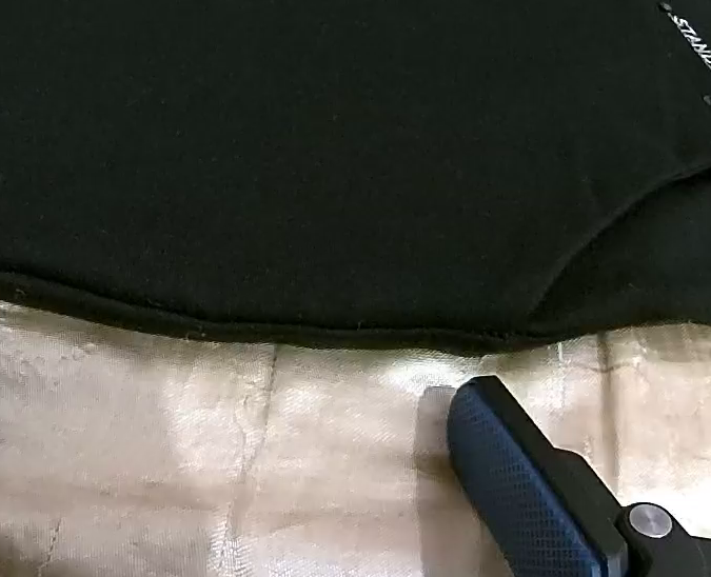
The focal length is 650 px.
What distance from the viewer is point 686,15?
220mm

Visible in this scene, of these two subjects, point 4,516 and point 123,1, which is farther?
point 123,1

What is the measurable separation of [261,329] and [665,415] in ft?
0.292

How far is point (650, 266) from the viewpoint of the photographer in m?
0.135

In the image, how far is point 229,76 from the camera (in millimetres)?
154

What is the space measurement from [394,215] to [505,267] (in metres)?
0.026

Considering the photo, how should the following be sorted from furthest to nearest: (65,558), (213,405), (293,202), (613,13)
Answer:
(613,13) > (293,202) > (213,405) > (65,558)

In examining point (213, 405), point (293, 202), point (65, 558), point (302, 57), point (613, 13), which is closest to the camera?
point (65, 558)

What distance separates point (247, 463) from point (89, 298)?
0.042 m

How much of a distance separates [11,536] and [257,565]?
0.041m

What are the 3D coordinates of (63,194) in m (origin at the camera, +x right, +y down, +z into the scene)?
(-0.060, -0.019, 0.124)

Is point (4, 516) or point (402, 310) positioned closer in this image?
point (4, 516)

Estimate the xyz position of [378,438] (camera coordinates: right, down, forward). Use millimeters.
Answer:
(5, 27, 115)

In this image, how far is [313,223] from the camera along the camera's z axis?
0.430ft

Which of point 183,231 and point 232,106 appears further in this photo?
point 232,106

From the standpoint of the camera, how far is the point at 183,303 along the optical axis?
116 mm

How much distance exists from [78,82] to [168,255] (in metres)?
0.060

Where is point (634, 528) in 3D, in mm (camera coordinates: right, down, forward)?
(39, 32, 78)

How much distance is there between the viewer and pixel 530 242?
0.135m

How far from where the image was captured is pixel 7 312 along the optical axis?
11.2cm

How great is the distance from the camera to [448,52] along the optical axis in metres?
0.174

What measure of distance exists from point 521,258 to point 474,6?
0.100 metres

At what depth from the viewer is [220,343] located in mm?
119
